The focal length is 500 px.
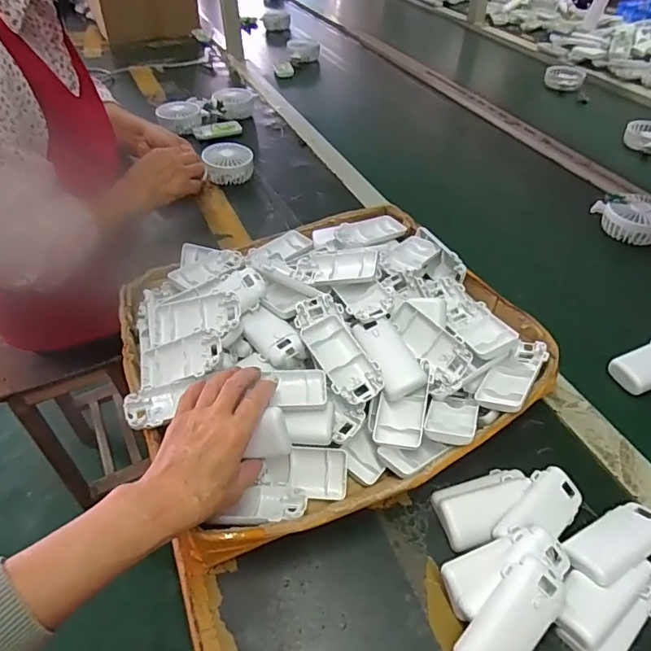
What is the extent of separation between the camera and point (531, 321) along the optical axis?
1.764ft

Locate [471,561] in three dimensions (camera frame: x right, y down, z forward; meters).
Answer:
(0.115, 0.186, 0.393)

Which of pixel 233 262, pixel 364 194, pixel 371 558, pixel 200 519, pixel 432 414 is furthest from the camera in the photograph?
pixel 364 194

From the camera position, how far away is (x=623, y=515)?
0.435 m

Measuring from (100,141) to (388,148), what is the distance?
1.090 m

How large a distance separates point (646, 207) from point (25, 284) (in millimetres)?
849

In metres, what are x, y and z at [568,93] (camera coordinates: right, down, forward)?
(0.561, -0.534, 1.150)

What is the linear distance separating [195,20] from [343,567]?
5.403ft

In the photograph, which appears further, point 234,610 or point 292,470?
point 292,470

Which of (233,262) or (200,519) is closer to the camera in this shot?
(200,519)

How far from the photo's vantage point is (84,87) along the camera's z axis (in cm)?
74.3

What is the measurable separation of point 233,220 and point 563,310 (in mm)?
556

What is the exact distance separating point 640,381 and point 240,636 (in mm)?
469

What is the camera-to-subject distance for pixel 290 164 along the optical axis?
36.57 inches

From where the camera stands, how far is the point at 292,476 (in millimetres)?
467

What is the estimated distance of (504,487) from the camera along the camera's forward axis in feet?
1.470

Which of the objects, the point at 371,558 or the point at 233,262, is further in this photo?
the point at 233,262

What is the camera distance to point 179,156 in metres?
0.755

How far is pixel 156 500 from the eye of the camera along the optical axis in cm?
35.4

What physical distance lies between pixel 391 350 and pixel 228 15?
1.284m

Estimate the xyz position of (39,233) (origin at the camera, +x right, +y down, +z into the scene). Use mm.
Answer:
(-349, -112, 609)

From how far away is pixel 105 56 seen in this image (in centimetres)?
140.0

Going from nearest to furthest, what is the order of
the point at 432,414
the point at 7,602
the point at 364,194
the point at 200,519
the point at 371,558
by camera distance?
the point at 7,602, the point at 200,519, the point at 371,558, the point at 432,414, the point at 364,194
